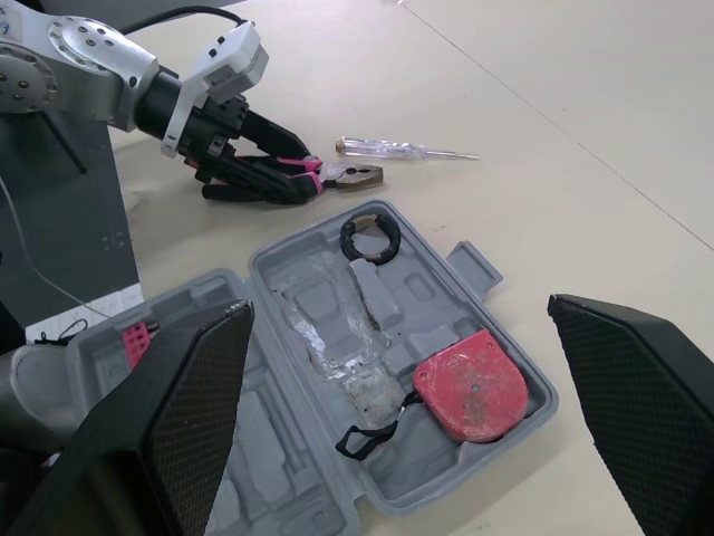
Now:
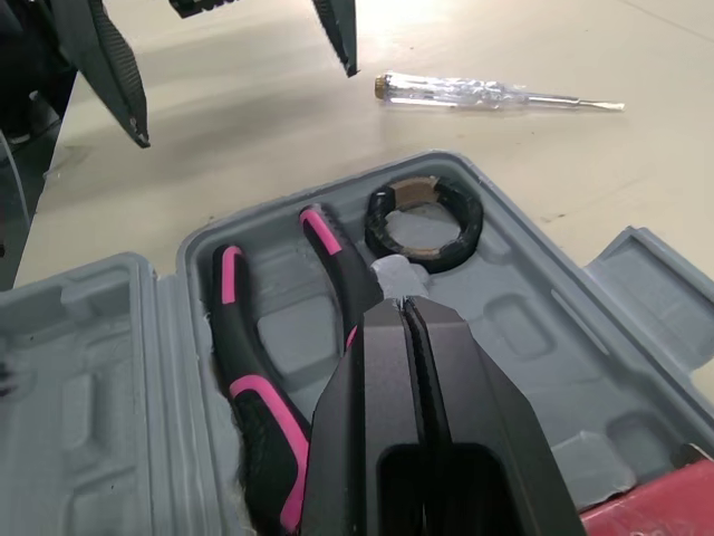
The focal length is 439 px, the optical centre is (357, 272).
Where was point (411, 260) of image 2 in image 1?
[367, 260]
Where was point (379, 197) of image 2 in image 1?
[347, 228]
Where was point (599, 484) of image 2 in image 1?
[445, 342]
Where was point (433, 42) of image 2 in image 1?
[367, 107]
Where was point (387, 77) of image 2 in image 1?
[343, 140]
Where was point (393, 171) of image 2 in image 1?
[353, 211]
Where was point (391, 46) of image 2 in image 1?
[339, 110]
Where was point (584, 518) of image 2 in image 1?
[439, 353]
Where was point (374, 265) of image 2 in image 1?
[350, 264]
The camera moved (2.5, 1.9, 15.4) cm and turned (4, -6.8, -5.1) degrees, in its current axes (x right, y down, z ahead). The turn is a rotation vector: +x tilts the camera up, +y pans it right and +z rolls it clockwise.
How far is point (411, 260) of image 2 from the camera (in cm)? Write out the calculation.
Match in image 1: (367, 260)
Lens distortion: small
With the camera's turn undone = (367, 260) rotated by (-4, 6.8, 5.1) degrees = (419, 294)
Parallax in y = 294 − 260 = 34 px
Pixels from centre = 294 − 272 = 22 px
Depth = (focal length × move down − pixels from centre × move ahead) / parallax = (439 × 1.9 − 22 × 15.4) / 34 = (834.1 − 338.8) / 34 = 495.3 / 34 = 14.6 cm
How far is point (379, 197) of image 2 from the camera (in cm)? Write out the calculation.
Match in image 1: (347, 228)
Lens distortion: small
With the camera's turn undone = (347, 228) rotated by (-4, 6.8, 5.1) degrees = (402, 260)
Parallax in y = 260 − 197 = 63 px
Pixels from centre = 260 − 272 = -12 px
Depth = (focal length × move down − pixels from centre × move ahead) / parallax = (439 × 1.9 − (-12) × 15.4) / 63 = (834.1 − (-184.8)) / 63 = 1018.9 / 63 = 16.2 cm
